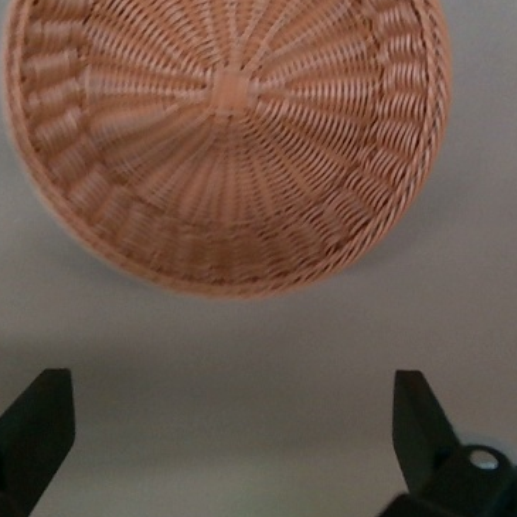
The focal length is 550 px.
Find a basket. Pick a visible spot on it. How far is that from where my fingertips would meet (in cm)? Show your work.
Where the fingertips would meet: pixel (237, 378), depth ≈ 16.3 cm
Basket: pixel (228, 61), depth ≈ 39.5 cm
Forward = object depth - fingertip depth = 39.5 - 16.3 = 23.2 cm
Right of the fingertips ≈ -2.4 cm
Down from the fingertips ≈ -15.4 cm
Total distance = sqrt(forward^2 + right^2 + down^2) = sqrt(23.2^2 + (-2.4)^2 + (-15.4)^2) = 27.9 cm
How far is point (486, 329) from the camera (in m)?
0.494
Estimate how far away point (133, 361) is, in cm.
47.7
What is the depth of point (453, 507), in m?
0.089
